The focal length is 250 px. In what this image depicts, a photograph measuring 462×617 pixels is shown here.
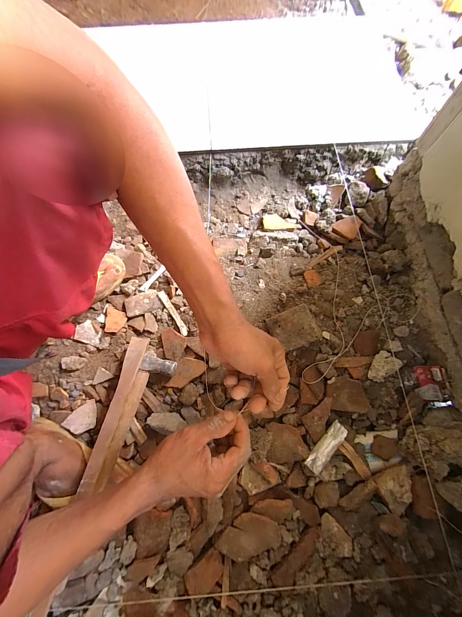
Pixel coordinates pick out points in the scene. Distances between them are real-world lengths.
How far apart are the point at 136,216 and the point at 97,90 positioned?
8.9cm

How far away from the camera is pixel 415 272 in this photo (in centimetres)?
50.7

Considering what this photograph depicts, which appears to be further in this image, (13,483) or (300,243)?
(300,243)

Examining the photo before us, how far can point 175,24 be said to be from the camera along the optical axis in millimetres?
748

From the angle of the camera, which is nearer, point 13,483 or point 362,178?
point 13,483

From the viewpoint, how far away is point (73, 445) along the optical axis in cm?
41.5

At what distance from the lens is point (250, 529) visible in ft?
1.322

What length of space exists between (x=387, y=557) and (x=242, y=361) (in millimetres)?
455

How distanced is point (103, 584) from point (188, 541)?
141mm

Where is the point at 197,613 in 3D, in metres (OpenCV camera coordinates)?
(-0.052, 0.470, 0.379)

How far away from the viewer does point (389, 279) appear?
53.2cm

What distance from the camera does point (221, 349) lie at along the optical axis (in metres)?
0.253

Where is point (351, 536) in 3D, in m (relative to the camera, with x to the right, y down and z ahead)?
(0.204, 0.385, 0.416)

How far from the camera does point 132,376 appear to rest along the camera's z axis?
44.9cm

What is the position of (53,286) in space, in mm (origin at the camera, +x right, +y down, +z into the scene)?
(-179, -22, 248)

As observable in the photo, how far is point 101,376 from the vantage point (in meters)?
0.494

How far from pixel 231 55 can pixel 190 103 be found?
9.45 inches

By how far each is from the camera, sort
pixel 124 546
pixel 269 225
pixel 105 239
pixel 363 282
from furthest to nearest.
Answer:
1. pixel 269 225
2. pixel 363 282
3. pixel 124 546
4. pixel 105 239

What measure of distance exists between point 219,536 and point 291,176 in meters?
0.765

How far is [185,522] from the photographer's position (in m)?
0.404

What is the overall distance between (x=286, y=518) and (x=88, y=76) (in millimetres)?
613

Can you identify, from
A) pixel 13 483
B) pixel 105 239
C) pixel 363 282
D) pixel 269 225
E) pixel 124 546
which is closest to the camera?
pixel 13 483

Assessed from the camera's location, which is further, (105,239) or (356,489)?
(356,489)
